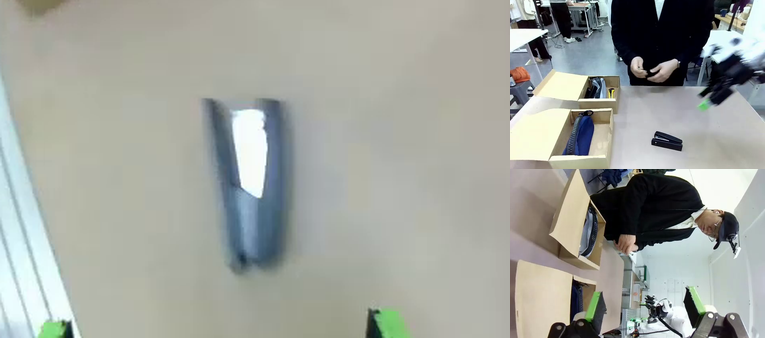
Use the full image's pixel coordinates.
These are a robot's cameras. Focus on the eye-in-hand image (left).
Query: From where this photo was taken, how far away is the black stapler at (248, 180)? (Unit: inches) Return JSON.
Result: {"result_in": 13.4}
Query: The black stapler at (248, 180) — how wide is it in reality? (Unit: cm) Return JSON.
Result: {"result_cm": 4.6}
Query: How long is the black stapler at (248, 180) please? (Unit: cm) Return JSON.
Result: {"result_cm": 11.1}
